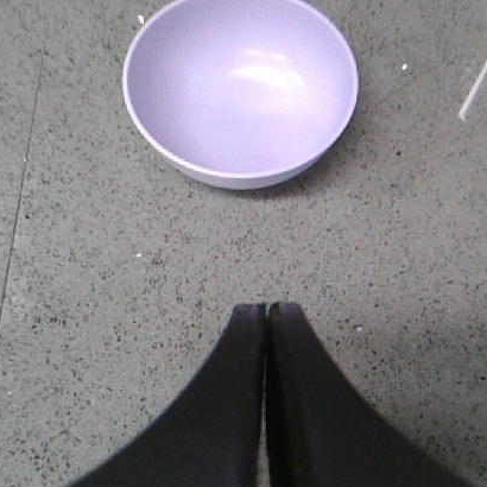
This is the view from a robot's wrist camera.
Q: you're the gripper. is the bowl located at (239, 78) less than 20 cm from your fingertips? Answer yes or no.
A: no
